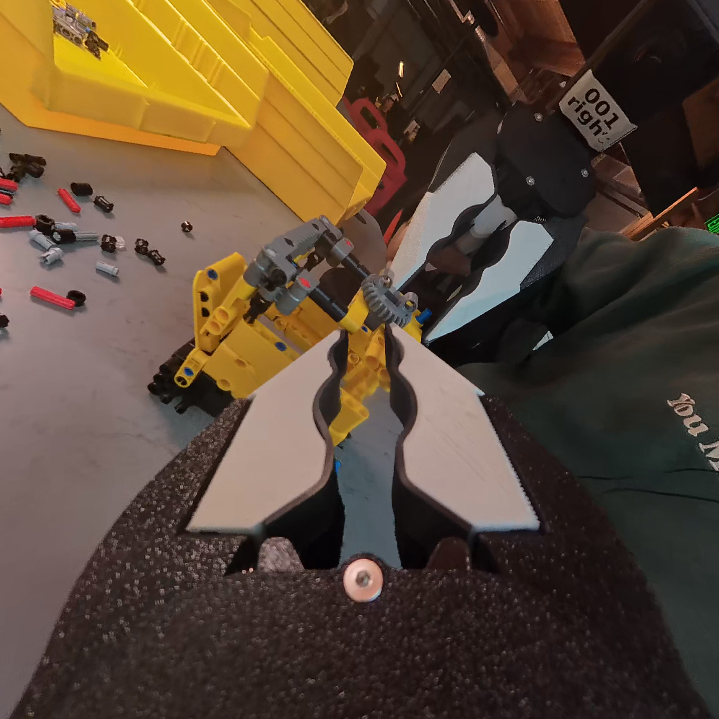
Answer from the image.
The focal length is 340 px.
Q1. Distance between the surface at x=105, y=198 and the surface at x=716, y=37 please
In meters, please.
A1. 0.329 m

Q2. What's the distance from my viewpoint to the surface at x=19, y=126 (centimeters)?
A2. 22.7 cm

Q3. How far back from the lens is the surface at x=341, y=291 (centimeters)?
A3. 36.1 cm

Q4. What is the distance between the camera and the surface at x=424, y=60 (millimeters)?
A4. 4452 mm

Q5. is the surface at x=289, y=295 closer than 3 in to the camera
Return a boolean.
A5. false

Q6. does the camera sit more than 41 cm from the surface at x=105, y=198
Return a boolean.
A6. false

